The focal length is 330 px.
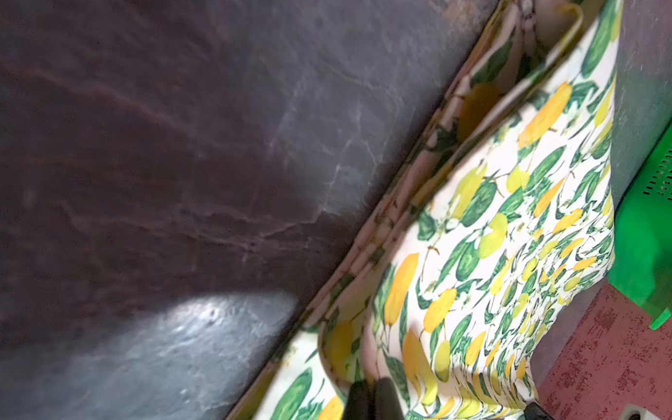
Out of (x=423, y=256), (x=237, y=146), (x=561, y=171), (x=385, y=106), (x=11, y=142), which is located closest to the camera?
(x=11, y=142)

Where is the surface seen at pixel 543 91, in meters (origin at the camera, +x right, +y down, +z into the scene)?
(0.067, -0.036, 0.100)

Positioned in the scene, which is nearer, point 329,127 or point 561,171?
point 329,127

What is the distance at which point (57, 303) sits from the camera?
0.070m

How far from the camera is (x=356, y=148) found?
9.7 cm

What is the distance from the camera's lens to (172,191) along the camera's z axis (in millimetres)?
73

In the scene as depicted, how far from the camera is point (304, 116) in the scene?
3.29 inches

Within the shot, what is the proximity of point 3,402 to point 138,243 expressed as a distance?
0.037 m

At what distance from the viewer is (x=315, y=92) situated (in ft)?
0.270

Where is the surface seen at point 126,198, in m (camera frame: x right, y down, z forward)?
(-0.040, -0.002, 0.069)

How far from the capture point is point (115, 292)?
2.95 inches

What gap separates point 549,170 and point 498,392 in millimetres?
211

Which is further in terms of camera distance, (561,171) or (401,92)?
(561,171)

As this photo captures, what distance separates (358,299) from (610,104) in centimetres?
13.6

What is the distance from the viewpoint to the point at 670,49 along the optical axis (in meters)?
0.255

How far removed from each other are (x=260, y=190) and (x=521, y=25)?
98 mm

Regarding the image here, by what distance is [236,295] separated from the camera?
9.4 centimetres

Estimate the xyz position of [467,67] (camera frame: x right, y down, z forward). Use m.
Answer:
(0.044, -0.045, 0.106)

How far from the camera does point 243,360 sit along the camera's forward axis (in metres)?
0.105

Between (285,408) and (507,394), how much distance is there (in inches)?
10.69

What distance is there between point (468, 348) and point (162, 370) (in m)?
0.176

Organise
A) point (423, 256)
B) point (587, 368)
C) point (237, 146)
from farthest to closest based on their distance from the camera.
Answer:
point (587, 368) → point (423, 256) → point (237, 146)

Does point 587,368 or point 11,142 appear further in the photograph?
point 587,368
